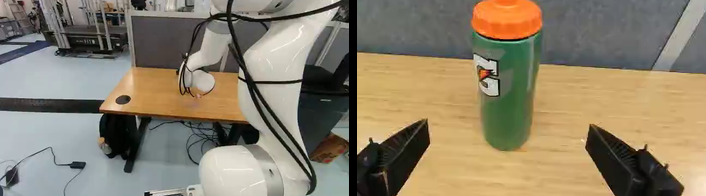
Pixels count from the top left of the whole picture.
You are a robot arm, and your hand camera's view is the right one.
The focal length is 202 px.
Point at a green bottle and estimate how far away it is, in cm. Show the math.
Location: (508, 91)
Opposite edges: (475, 68), (538, 68)
Apparent size = 538 − 475 = 63 px
True size ≈ 6.7 cm
Depth = focal length × true size ÷ apparent size = 202 × 6.7 ÷ 63 = 21.5 cm
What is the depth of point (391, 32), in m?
0.481
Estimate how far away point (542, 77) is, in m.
0.435
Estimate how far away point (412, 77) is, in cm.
42.7
